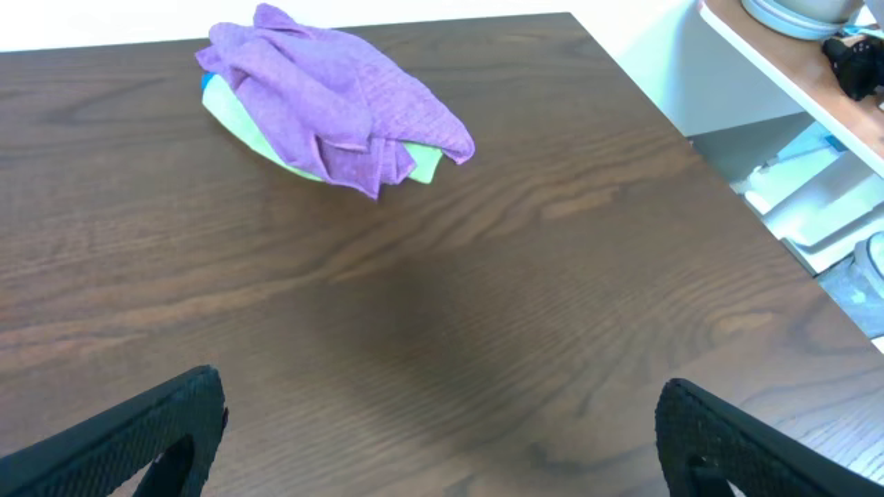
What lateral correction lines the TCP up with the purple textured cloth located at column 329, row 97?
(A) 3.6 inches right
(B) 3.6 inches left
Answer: (B) 3.6 inches left
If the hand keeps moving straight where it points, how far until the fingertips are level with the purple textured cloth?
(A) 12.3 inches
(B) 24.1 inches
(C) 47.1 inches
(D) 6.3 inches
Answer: (A) 12.3 inches
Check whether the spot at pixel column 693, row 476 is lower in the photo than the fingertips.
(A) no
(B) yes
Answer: (B) yes
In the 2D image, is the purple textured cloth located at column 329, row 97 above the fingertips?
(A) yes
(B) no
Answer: (A) yes
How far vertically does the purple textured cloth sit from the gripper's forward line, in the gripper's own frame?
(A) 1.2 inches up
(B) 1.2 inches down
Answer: (A) 1.2 inches up
